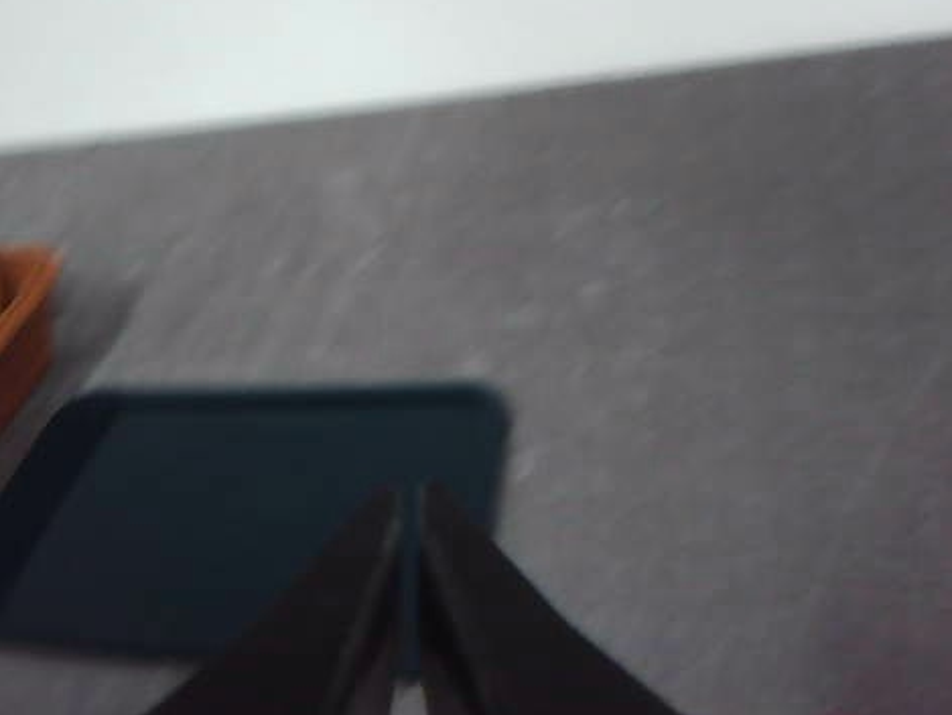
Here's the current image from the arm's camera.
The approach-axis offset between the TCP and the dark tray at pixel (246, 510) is 27.8 centimeters.
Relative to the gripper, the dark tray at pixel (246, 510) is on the left.
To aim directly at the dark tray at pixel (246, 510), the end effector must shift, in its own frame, down.
